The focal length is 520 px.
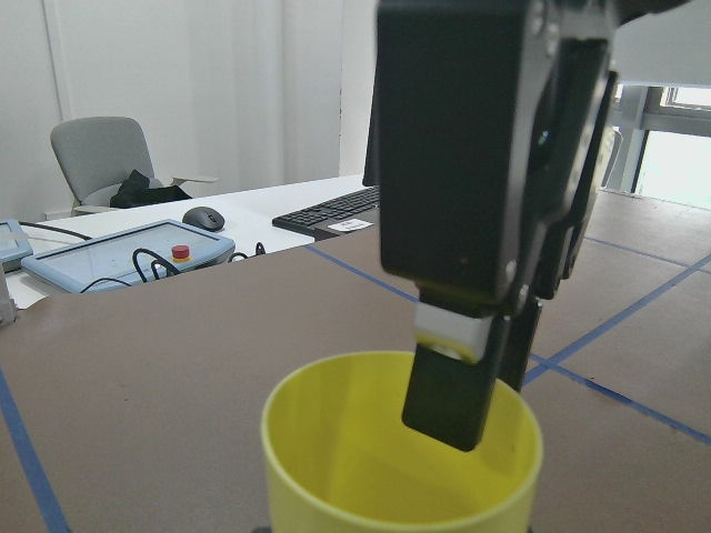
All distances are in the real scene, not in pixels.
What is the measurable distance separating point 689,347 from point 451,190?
1.747ft

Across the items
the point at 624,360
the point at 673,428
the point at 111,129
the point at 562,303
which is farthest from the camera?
the point at 111,129

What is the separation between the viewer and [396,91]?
0.375 ft

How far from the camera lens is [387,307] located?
1.924 ft

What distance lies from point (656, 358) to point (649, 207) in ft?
2.11

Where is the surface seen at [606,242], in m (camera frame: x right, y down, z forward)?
(0.400, -0.042, 0.824)

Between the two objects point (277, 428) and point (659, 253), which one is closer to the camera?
point (277, 428)

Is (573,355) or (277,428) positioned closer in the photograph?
(277,428)

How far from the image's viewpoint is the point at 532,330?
19.0cm

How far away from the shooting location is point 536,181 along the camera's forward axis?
0.14 meters

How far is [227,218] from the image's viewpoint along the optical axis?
1205 millimetres

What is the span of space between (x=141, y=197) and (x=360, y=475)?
193.3 cm

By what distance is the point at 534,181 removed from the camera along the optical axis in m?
0.14

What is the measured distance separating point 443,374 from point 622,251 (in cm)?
75.1

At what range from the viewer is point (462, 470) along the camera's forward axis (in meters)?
0.16

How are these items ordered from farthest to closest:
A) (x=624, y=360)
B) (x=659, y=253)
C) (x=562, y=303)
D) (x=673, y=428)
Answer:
(x=659, y=253), (x=562, y=303), (x=624, y=360), (x=673, y=428)

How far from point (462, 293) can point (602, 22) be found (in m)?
0.08

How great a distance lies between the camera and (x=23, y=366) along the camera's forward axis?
452mm

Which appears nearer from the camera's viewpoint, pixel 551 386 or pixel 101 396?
pixel 101 396

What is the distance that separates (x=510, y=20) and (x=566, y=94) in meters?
0.04

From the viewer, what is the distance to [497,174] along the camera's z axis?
0.11 meters

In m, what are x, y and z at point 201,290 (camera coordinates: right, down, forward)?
(-0.181, 0.026, 0.607)

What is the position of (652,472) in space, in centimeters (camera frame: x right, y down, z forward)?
(21.1, 14.5, 36.4)
